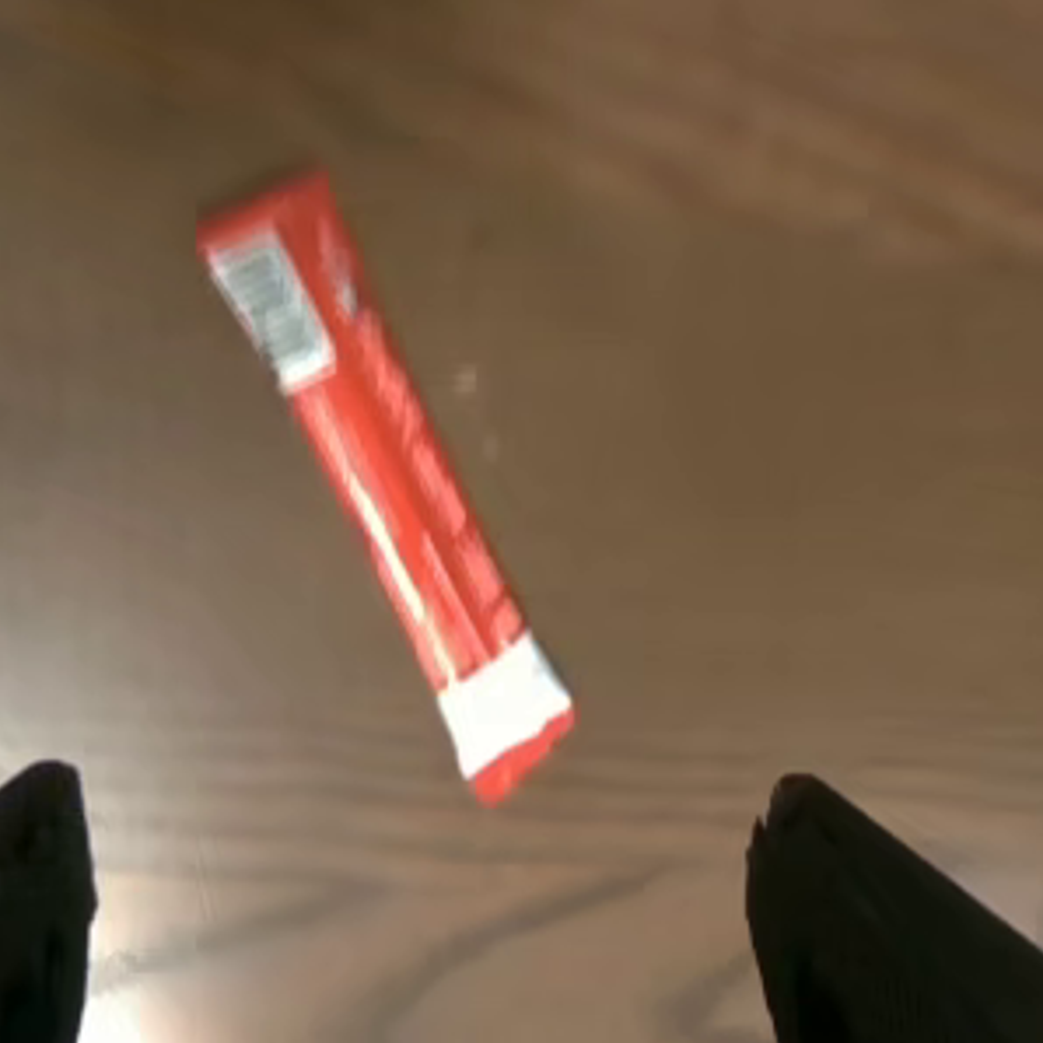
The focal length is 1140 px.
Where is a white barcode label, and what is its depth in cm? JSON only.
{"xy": [253, 271], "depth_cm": 25.4}
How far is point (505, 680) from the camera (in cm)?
29.0
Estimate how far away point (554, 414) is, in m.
0.290
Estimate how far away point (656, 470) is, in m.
0.302
